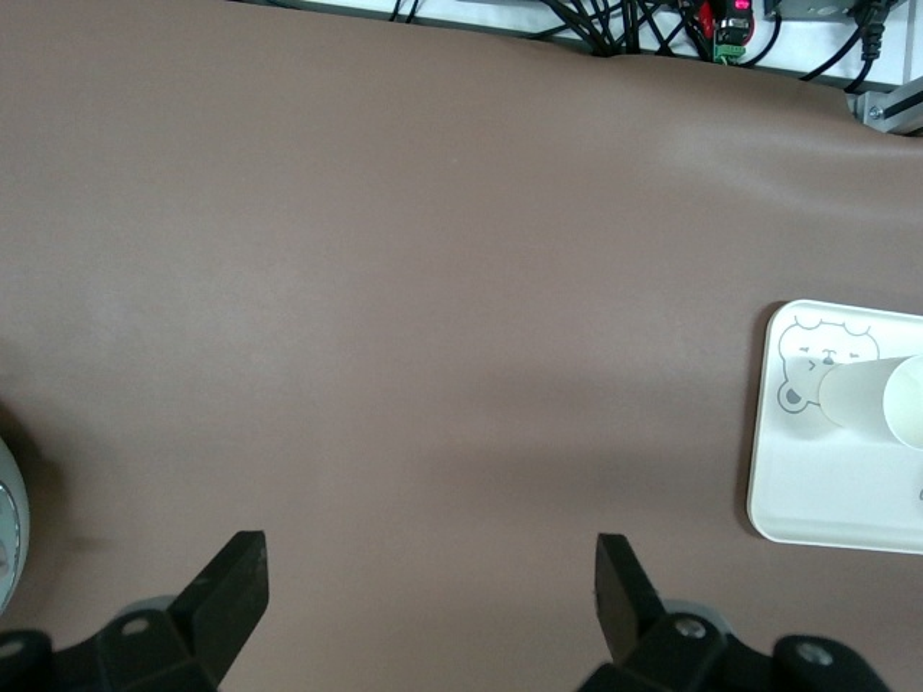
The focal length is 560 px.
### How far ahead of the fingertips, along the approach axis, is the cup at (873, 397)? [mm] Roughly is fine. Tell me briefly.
Looks like 284 millimeters.

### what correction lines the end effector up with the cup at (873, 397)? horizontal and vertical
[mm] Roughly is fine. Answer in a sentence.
338 millimeters right and 1 millimeter up should do it.

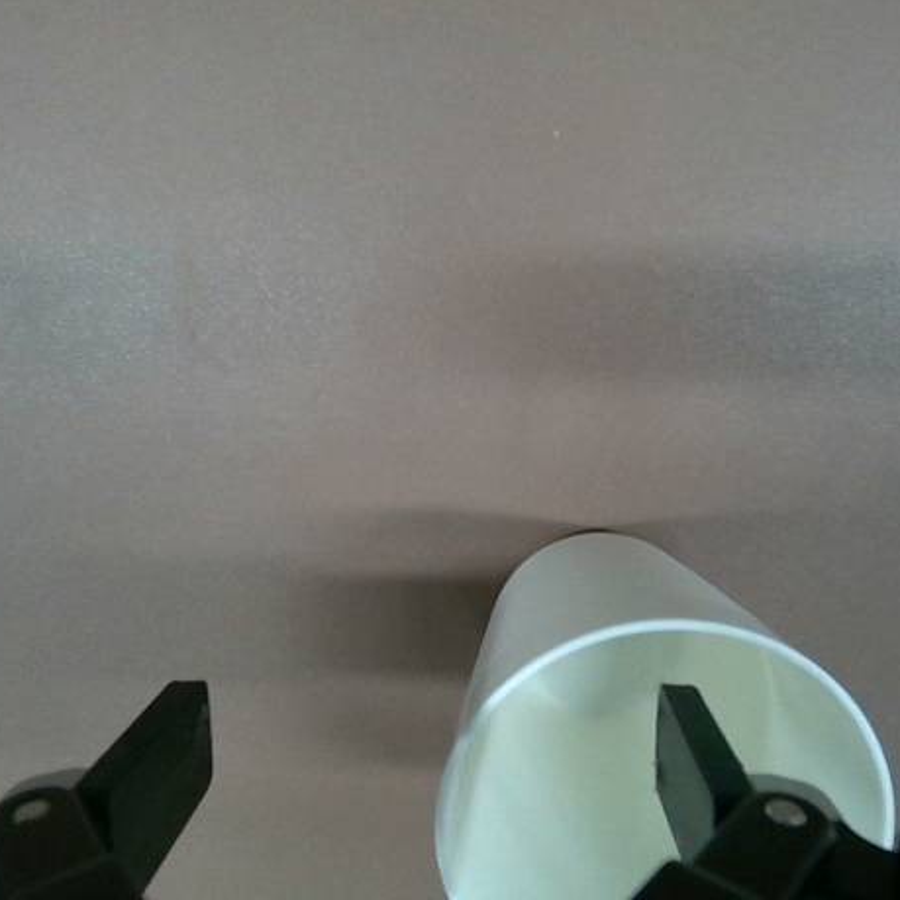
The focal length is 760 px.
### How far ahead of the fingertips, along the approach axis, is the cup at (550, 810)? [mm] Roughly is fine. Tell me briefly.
Looks like 8 millimeters.

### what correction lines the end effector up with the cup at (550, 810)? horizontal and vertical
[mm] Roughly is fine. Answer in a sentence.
26 millimeters right and 24 millimeters down should do it.

